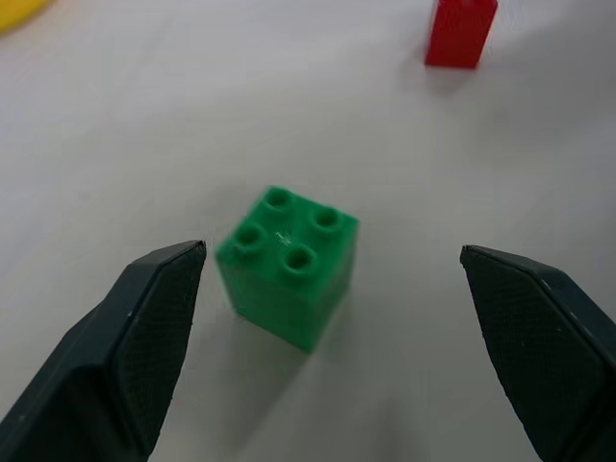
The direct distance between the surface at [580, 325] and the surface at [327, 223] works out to 2.9 inches.
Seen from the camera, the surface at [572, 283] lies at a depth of 2.8 inches.
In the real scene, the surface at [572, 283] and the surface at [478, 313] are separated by 1.0 inches, point to point.
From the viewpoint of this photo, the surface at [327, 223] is 4.7 inches away.
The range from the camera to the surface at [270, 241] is 4.5 inches.
